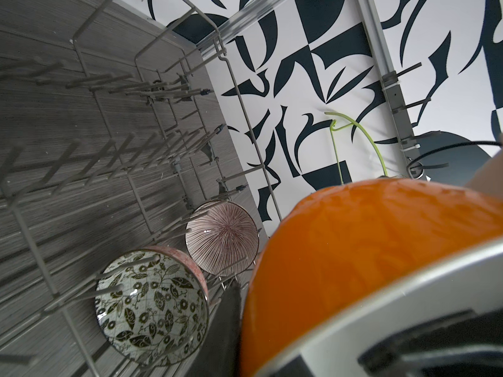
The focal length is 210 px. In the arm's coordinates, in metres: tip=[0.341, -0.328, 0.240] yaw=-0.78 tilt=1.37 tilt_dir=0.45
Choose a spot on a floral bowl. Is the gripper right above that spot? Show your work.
Floral bowl: at (151, 305)
Going straight down, the gripper lands at: (27, 337)
Gap right in the picture ≈ 0.095 m
Gap up in the picture ≈ 0.038 m
Picture right, in the arm's axes = (cos(yaw), sin(yaw)) = (cos(-0.78), sin(-0.78)) = (0.711, -0.703)
Picture up, in the arm's axes = (-sin(yaw), cos(yaw)) = (0.703, 0.711)
Move = gap right × picture right + gap up × picture up = 0.095 × (0.711, -0.703) + 0.038 × (0.703, 0.711) = (0.094, -0.040) m
Target = tip + move = (0.341, -0.328) + (0.094, -0.040) = (0.435, -0.368) m
Length of the move = √(0.094² + (-0.040)²) = 0.102 m
Lined up (within 0.02 m)? 0.102 ≥ 0.02, so no
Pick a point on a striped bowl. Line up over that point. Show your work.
Striped bowl: at (221, 236)
Going straight down, the gripper lands at: (27, 337)
Gap right in the picture ≈ 0.171 m
Gap up in the picture ≈ 0.145 m
Picture right, in the arm's axes = (cos(yaw), sin(yaw)) = (cos(-0.78), sin(-0.78)) = (0.711, -0.703)
Picture up, in the arm's axes = (-sin(yaw), cos(yaw)) = (0.703, 0.711)
Move = gap right × picture right + gap up × picture up = 0.171 × (0.711, -0.703) + 0.145 × (0.703, 0.711) = (0.224, -0.017) m
Target = tip + move = (0.341, -0.328) + (0.224, -0.017) = (0.565, -0.345) m
Length of the move = √(0.224² + (-0.017)²) = 0.225 m
Already lined up (within 0.02 m)? 0.225 ≥ 0.02, so no
